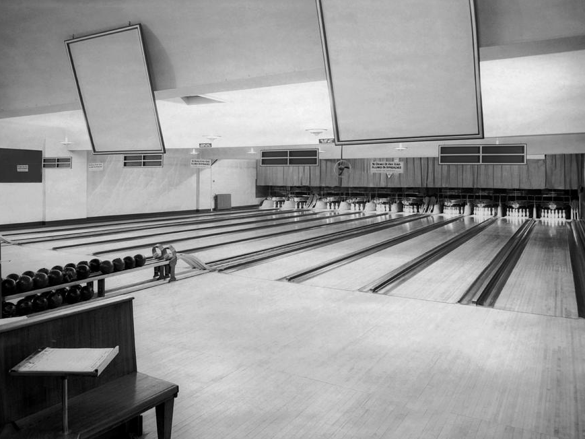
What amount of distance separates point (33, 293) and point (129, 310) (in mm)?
2743

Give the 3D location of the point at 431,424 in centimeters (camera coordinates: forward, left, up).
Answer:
(260, -77, -114)

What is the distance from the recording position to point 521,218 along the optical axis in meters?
17.0

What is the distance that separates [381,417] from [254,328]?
6.03 feet

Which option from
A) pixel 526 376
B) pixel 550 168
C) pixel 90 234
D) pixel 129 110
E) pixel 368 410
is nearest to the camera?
pixel 368 410

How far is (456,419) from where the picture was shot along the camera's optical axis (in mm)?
2654

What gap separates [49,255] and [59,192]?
6357 millimetres

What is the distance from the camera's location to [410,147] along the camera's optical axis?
14.0 m

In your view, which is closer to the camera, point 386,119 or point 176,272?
point 386,119

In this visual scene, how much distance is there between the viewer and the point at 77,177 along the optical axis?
14.4 meters

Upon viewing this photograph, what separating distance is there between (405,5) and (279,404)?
247cm

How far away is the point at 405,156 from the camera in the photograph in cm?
1601

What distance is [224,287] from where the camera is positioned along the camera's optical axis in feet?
19.5

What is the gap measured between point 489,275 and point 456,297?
1.69 meters

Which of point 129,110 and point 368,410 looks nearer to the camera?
point 368,410

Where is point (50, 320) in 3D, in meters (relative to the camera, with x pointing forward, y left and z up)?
(2.13, 1.11, -0.46)

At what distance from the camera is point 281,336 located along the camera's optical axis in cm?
411

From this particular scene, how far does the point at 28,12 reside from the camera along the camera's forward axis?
465 centimetres

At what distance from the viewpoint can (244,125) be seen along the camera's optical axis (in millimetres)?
10677

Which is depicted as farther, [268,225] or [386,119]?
[268,225]

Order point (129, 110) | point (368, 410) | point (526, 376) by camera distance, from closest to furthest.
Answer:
point (368, 410) → point (526, 376) → point (129, 110)

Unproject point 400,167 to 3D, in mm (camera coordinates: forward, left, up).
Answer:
(13741, -3168, 1506)

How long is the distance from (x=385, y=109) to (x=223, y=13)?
178cm
